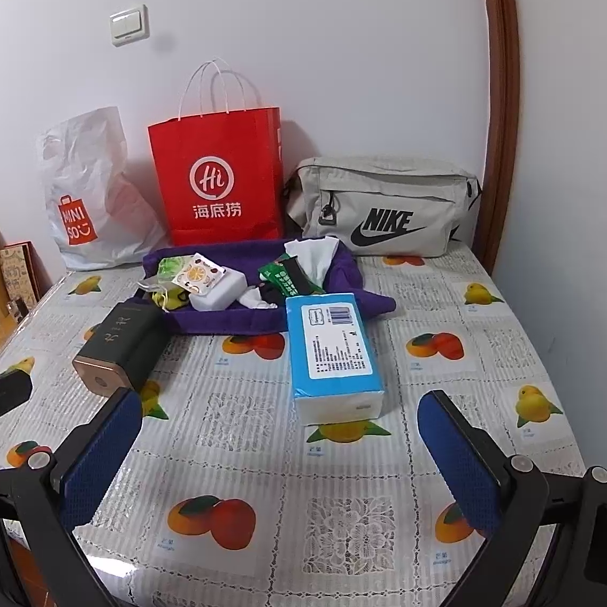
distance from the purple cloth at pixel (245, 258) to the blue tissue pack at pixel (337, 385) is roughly 36.4 cm
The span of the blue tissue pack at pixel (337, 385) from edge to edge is 8.8 cm.
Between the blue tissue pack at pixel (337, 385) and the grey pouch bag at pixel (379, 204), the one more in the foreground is the blue tissue pack.
